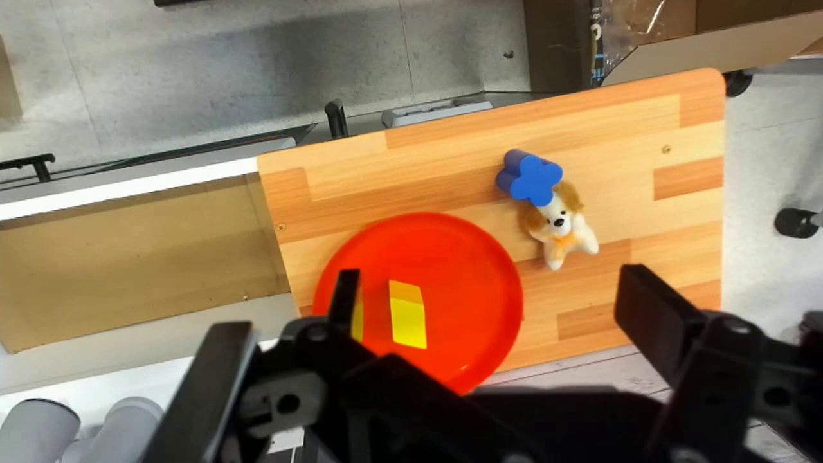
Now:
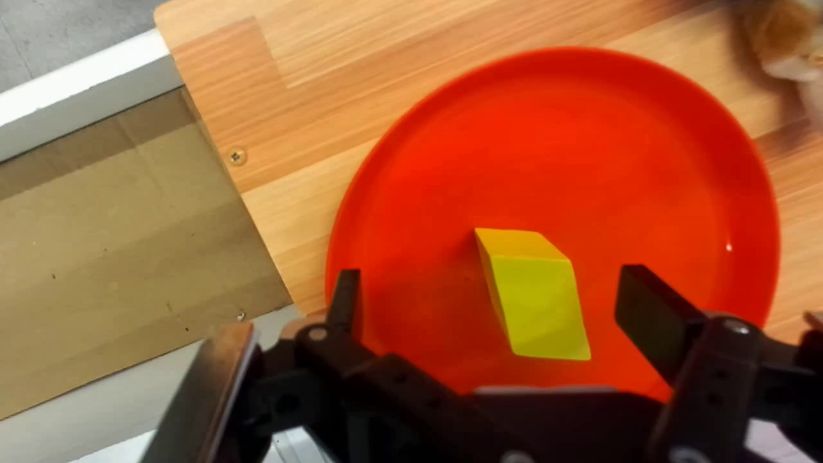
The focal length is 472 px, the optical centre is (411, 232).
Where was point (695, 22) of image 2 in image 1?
[502, 205]
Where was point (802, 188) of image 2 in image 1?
[543, 285]
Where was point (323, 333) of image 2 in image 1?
on the gripper
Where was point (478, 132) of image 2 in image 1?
[398, 236]
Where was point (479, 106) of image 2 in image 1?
[400, 226]
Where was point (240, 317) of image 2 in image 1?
[245, 297]
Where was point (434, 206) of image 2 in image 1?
[371, 266]
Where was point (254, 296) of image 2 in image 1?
[255, 286]
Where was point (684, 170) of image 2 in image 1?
[488, 270]
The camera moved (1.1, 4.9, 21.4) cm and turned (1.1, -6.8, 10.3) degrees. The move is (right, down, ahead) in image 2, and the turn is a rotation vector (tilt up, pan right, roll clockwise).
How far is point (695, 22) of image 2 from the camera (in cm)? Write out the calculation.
Same point in image 1: (502, 205)
Lens distortion: small
With the camera's turn undone = (502, 205) rotated by (-1.1, 6.8, -10.3) degrees = (556, 192)
Parallax in y = 192 - 22 = 170 px
Pixels from centre = 192 - 232 = -40 px
Depth = (focal length * move down - pixels from centre * move ahead) / parallax = (472 * 4.9 - (-40) * 21.4) / 170 = (2312.8 - (-856)) / 170 = 3168.8 / 170 = 18.6 cm
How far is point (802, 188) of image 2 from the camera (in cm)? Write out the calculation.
Same point in image 1: (543, 285)
Lens distortion: small
With the camera's turn undone = (543, 285) rotated by (-1.1, 6.8, -10.3) degrees = (614, 266)
Parallax in x = 614 - 802 = -188 px
Pixels from centre = 614 - 411 = 203 px
Depth = (focal length * move right - pixels from centre * move ahead) / parallax = (472 * 1.1 - 203 * 21.4) / (-188) = (519.2 - 4344.2) / (-188) = -3825 / (-188) = 20.3 cm
